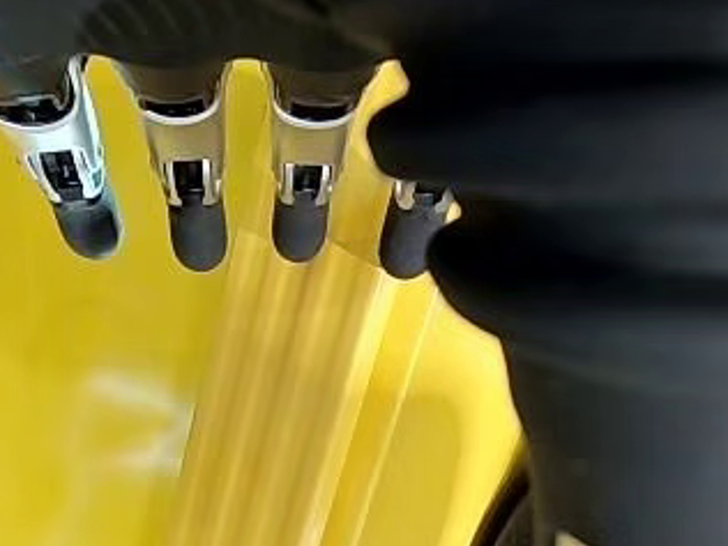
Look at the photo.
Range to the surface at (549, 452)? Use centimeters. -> ~9.0 centimeters
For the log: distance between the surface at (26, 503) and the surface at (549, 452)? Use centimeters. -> ~49.9 centimeters
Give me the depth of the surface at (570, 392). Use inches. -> ~3.2 inches
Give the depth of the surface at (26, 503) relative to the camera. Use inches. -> ~19.0 inches
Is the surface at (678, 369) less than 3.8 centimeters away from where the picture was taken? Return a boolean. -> False
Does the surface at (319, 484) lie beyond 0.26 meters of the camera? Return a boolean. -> False
